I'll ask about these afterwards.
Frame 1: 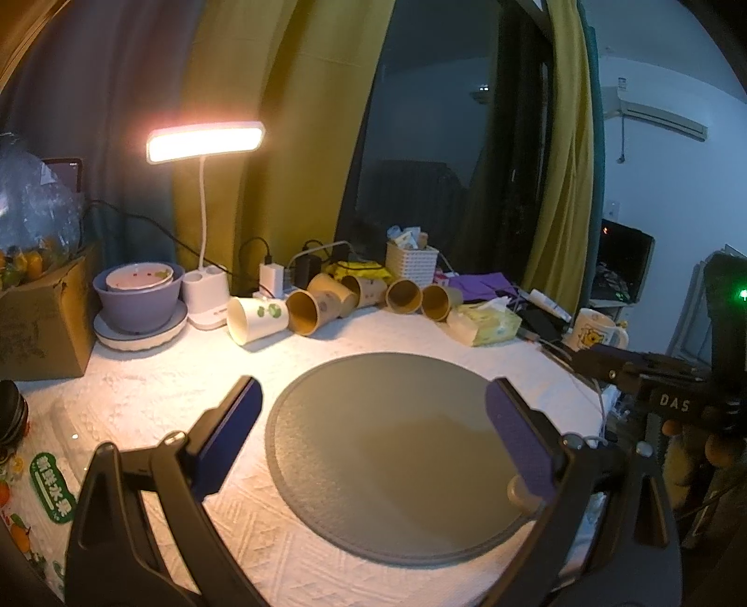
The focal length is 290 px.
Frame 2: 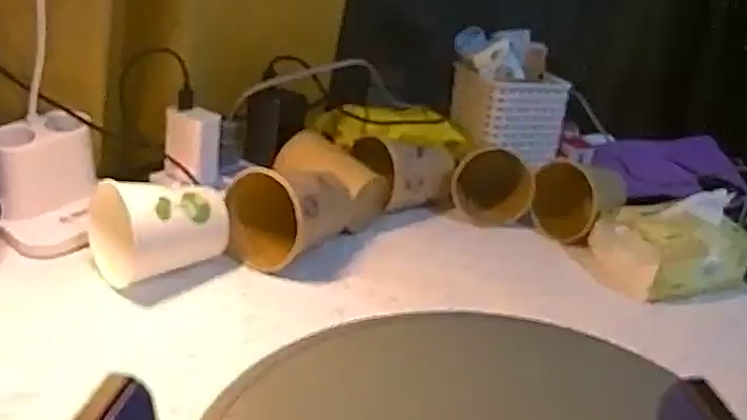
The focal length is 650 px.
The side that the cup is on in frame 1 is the left.
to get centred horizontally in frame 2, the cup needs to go right.
